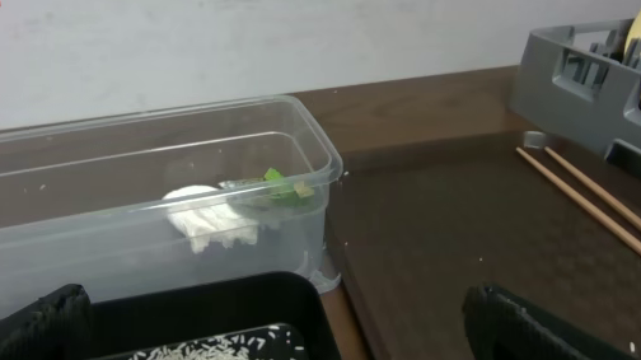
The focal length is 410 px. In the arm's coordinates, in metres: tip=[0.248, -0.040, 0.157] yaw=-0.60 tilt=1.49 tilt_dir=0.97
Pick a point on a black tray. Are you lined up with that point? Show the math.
Black tray: at (232, 307)
Where the gripper would land if lowered straight down: below the image
Offset right in the image ≈ -0.031 m
Offset up in the image ≈ 0.117 m
Image right, in the arm's axes = (cos(yaw), sin(yaw)) = (cos(-0.60), sin(-0.60)) = (0.825, -0.565)
Image up, in the arm's axes = (-sin(yaw), cos(yaw)) = (0.565, 0.825)
Move = offset right × image right + offset up × image up = -0.031 × (0.825, -0.565) + 0.117 × (0.565, 0.825) = (0.041, 0.114) m
Goal = tip + move = (0.248, -0.040) + (0.041, 0.114) = (0.289, 0.074) m
Length of the move = √(0.041² + 0.114²) = 0.121 m
Lined up (within 0.02 m)? 0.121 ≥ 0.02, so no
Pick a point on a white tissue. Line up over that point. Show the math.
White tissue: at (215, 223)
Where the gripper would land if lowered straight down: below the image
Offset right in the image ≈ -0.040 m
Offset up in the image ≈ 0.138 m
Image right, in the arm's axes = (cos(yaw), sin(yaw)) = (cos(-0.60), sin(-0.60)) = (0.825, -0.565)
Image up, in the arm's axes = (-sin(yaw), cos(yaw)) = (0.565, 0.825)
Move = offset right × image right + offset up × image up = -0.040 × (0.825, -0.565) + 0.138 × (0.565, 0.825) = (0.045, 0.136) m
Goal = tip + move = (0.248, -0.040) + (0.045, 0.136) = (0.293, 0.096) m
Length of the move = √(0.045² + 0.136²) = 0.143 m
Lined up to begin with (within 0.02 m)? 0.143 ≥ 0.02, so no
